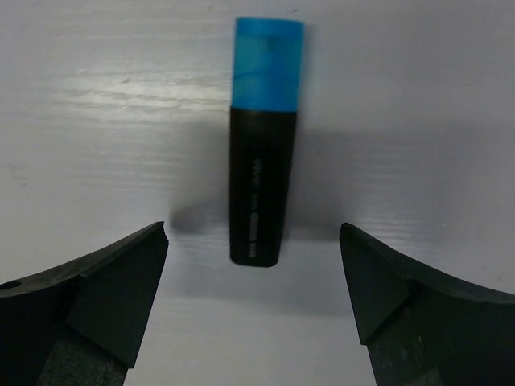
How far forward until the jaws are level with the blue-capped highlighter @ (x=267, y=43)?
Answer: 33 millimetres
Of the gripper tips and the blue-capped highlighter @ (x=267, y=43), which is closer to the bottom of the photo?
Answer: The gripper tips
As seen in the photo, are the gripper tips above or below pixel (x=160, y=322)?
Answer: Above
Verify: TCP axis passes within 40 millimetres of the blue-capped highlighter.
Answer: No
